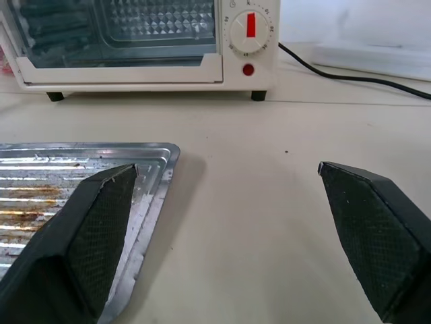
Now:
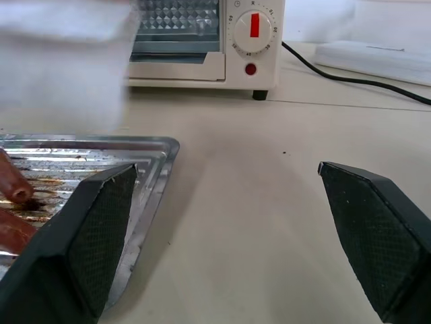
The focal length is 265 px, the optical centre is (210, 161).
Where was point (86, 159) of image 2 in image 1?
[85, 167]
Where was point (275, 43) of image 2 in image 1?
[272, 42]
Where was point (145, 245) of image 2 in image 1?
[148, 252]
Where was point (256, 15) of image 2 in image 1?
[252, 15]
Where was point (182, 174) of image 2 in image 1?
[183, 178]
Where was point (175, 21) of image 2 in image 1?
[170, 25]
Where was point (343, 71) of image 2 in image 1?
[341, 69]
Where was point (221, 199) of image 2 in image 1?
[223, 202]
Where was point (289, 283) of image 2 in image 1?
[298, 287]
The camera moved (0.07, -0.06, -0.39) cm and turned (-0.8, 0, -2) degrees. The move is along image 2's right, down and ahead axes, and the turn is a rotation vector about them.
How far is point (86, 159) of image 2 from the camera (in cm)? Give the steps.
Match in image 1: (85, 167)
Lens distortion: small
With the camera's turn undone = (85, 167) rotated by (0.8, 0, 2) degrees = (85, 159)
Parallax in x = 85 − 86 = -1 px, too small to triangulate
Depth ≈ 21.6 cm
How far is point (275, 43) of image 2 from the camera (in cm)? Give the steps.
Match in image 1: (272, 42)
Lens distortion: small
With the camera's turn undone = (272, 42) rotated by (0.8, 0, 2) degrees = (277, 40)
Parallax in y = 40 − 43 = -3 px, too small to triangulate
Depth ≈ 27.2 cm
